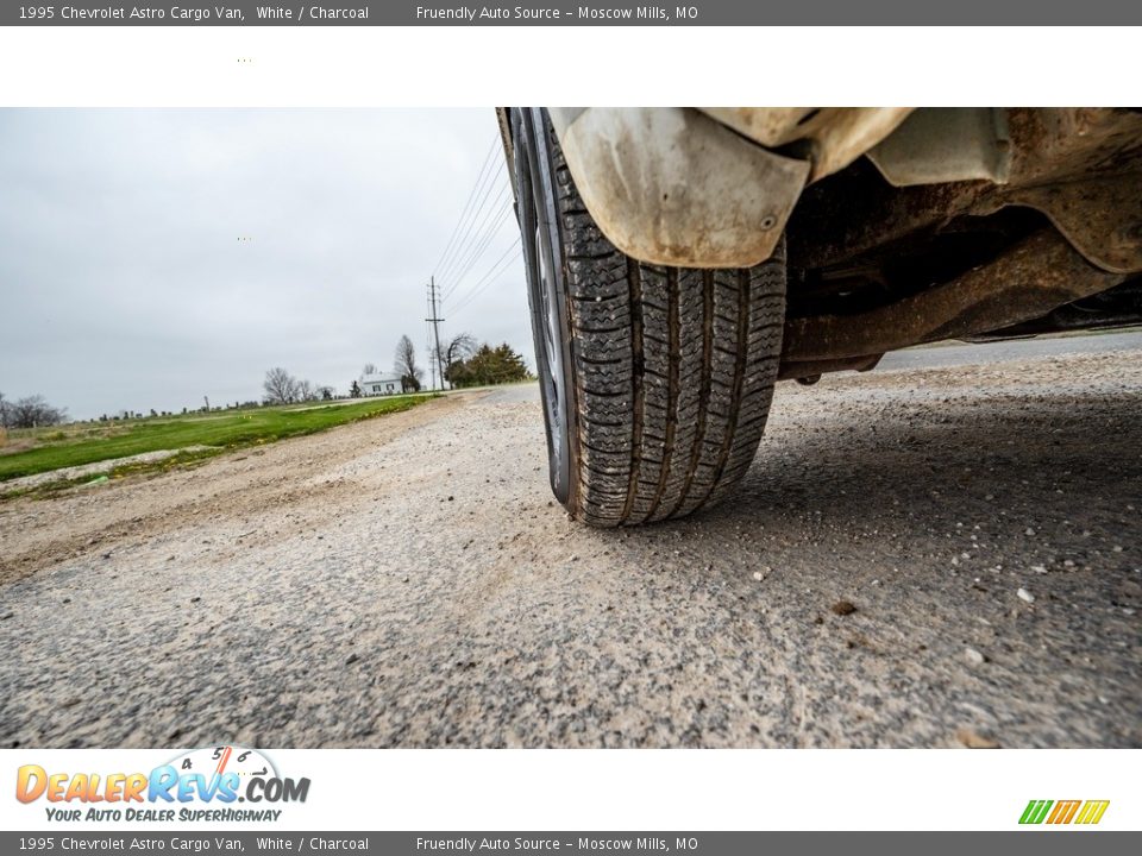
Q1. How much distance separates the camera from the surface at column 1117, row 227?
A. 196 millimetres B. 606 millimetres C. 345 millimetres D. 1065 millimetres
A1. B. 606 millimetres

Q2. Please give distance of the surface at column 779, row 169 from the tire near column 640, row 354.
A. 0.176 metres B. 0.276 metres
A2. B. 0.276 metres

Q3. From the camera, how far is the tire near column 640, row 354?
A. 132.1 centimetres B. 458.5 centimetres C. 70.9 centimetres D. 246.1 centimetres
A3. C. 70.9 centimetres

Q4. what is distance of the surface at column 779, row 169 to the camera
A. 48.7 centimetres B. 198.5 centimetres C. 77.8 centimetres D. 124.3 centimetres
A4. A. 48.7 centimetres

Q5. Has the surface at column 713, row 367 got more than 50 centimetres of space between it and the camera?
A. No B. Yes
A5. B. Yes

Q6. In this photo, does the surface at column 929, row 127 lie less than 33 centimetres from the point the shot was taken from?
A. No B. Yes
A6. A. No

